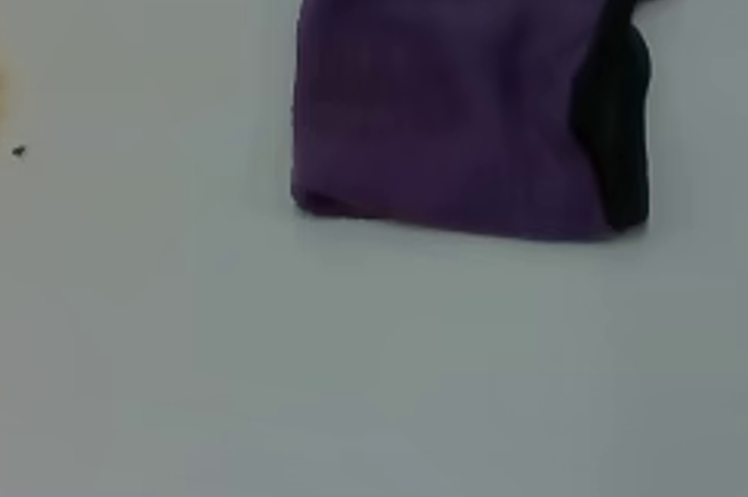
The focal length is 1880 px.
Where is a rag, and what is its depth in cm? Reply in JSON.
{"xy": [459, 94], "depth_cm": 60.1}
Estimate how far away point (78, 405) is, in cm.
55.1
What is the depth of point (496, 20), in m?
0.617
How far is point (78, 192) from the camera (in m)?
0.589
